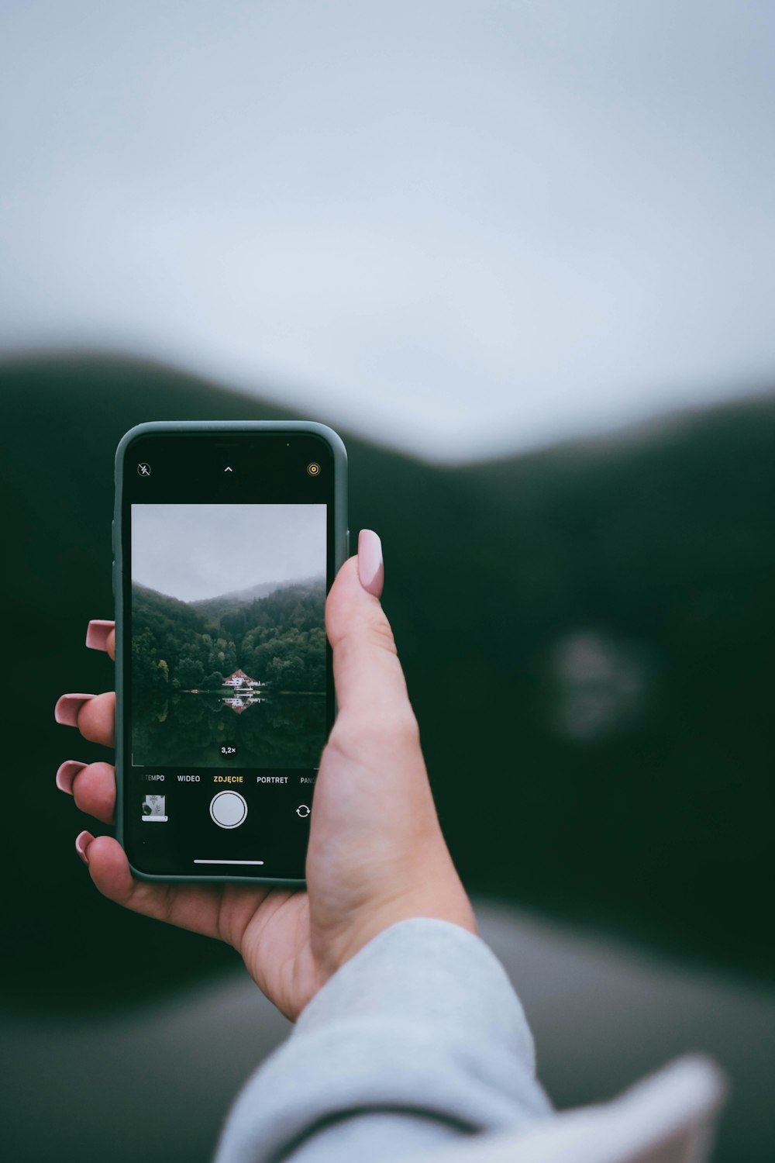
nearer the camera? the smartphone or the surface at (442, 607) the smartphone
What's the range from the camera to the surface at (621, 951)? 13.1 in
How much distance separates the camera from the surface at (248, 390)? 13.1 in
